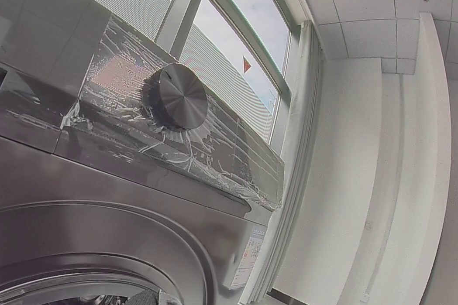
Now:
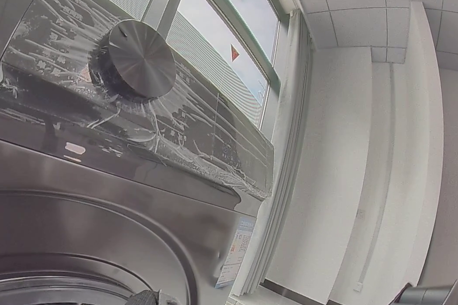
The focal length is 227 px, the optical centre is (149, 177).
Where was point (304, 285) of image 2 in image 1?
[311, 295]
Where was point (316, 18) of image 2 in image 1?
[327, 29]
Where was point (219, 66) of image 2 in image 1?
[232, 77]
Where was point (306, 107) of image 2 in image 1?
[316, 118]
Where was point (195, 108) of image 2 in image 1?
[220, 133]
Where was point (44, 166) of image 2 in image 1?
[104, 182]
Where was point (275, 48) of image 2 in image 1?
[286, 59]
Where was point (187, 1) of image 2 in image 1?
[201, 12]
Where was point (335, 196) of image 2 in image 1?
[343, 206]
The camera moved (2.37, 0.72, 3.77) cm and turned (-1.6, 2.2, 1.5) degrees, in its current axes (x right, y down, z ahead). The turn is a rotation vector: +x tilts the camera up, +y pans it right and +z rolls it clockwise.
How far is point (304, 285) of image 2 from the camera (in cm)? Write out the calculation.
Same point in image 1: (311, 295)
Lens distortion: too large to triangulate
Estimated depth ~ 180.7 cm
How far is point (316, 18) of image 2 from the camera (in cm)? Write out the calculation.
Same point in image 1: (327, 29)
Lens distortion: too large to triangulate
Estimated depth ~ 177.7 cm
